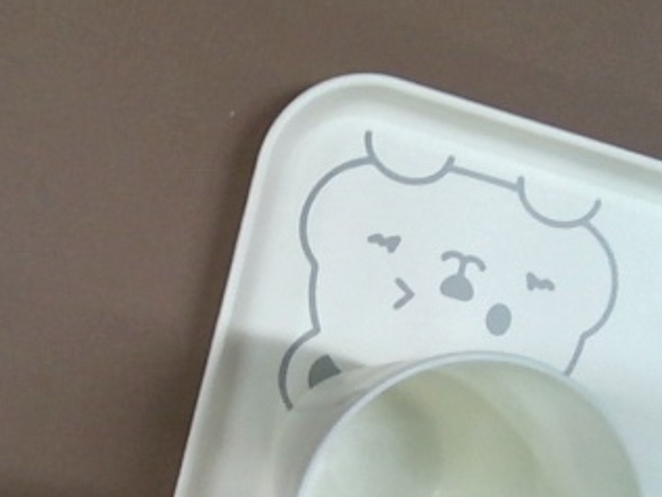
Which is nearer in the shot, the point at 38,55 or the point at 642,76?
the point at 38,55

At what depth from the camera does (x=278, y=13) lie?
0.808ft

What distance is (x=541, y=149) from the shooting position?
258 mm

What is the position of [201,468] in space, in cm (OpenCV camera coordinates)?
(-3.7, 6.3, 22.6)

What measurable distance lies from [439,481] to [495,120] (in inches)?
4.27

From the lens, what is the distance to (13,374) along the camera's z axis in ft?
0.72

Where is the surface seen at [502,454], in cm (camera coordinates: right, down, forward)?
(4.7, 5.6, 22.1)

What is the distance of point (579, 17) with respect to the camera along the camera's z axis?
0.27m

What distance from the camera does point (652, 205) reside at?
267 mm

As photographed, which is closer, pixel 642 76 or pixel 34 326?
pixel 34 326

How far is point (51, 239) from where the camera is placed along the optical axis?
0.742ft

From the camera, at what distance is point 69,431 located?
223 millimetres

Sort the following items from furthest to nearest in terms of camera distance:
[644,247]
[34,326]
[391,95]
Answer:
1. [644,247]
2. [391,95]
3. [34,326]

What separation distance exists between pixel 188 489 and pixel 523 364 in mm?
105

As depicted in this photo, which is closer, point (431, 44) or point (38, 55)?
point (38, 55)

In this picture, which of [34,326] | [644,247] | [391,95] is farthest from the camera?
[644,247]

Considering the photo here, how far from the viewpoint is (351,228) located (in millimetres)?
243

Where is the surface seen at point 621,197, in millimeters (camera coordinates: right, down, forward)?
(90, -15, 264)

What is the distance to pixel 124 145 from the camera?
9.17 inches

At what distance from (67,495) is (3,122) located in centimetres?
10.8

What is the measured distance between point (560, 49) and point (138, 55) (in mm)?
130

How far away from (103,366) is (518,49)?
0.522 feet

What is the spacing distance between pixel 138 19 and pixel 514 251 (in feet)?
0.43
